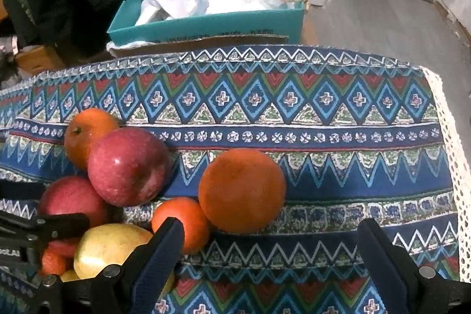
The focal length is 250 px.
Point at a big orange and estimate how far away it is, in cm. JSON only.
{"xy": [243, 185], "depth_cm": 16.6}
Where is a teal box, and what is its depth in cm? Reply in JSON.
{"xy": [282, 23], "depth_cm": 36.0}
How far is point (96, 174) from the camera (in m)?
0.156
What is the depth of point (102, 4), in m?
0.419
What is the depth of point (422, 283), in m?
0.063
